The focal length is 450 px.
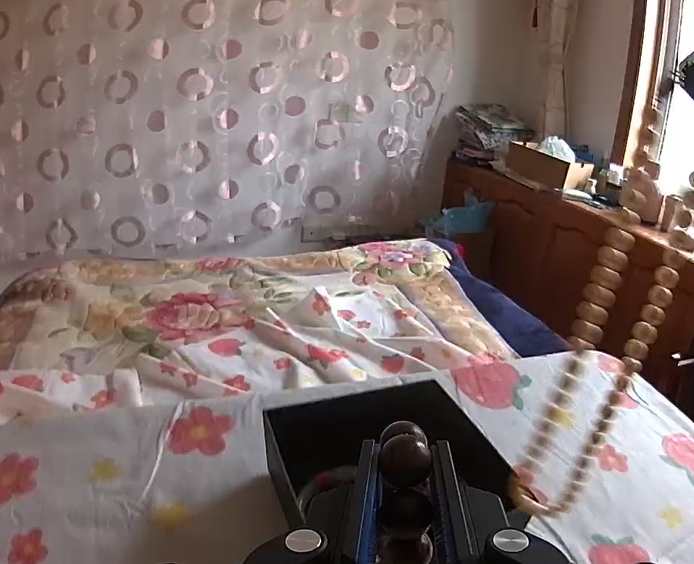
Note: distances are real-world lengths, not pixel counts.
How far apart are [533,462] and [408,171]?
197.7 cm

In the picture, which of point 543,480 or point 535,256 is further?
point 535,256

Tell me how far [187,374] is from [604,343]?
1373 millimetres

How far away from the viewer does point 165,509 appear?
25.6 centimetres

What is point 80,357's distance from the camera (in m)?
0.828

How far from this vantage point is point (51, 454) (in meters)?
0.284

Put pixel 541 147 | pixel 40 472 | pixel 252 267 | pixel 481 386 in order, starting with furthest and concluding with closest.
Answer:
pixel 541 147 → pixel 252 267 → pixel 481 386 → pixel 40 472

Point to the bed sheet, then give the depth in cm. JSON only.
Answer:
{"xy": [232, 503], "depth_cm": 26.8}

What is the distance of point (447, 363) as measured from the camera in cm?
84.8

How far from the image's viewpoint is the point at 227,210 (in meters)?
2.005

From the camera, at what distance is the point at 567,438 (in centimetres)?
33.7

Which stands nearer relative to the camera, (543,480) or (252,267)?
(543,480)

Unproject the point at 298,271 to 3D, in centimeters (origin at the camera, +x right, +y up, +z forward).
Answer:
(-14.2, 3.2, 130.0)

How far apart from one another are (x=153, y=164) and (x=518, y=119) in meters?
1.790

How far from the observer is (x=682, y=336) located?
110.3 cm

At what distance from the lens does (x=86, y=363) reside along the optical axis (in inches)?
32.32

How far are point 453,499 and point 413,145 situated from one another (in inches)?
85.52

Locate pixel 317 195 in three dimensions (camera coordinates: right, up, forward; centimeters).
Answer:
(-14.4, 41.4, 212.5)
